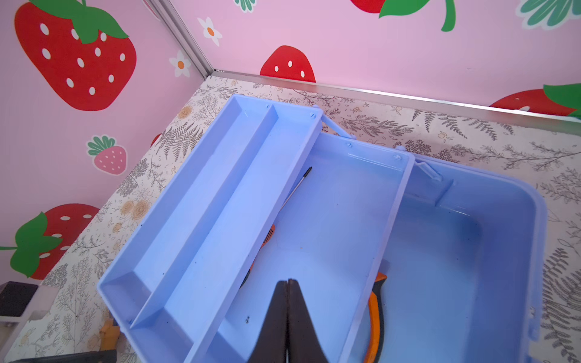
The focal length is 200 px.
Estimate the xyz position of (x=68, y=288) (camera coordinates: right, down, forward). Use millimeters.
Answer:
(-397, 190, 369)

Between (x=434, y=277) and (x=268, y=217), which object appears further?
(x=434, y=277)

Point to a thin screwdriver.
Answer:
(297, 188)

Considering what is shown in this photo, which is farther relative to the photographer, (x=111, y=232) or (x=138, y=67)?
(x=138, y=67)

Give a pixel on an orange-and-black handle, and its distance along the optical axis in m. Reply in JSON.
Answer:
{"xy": [375, 314], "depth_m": 0.199}

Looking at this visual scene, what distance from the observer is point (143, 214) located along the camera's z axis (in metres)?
0.40

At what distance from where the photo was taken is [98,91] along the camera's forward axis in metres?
0.43

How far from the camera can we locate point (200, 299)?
16.9cm

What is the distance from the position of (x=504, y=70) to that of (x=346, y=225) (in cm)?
28.5

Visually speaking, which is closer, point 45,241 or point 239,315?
point 239,315

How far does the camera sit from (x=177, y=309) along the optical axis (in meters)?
0.17

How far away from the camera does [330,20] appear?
0.32 m

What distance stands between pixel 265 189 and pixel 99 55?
0.50 meters

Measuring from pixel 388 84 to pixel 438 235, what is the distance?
0.24 m

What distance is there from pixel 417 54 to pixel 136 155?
2.095ft

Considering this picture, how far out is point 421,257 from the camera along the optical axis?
0.22 metres

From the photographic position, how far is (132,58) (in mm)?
464

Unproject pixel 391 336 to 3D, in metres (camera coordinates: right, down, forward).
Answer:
(0.103, 0.148, 0.201)

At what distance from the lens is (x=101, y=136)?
46.1cm
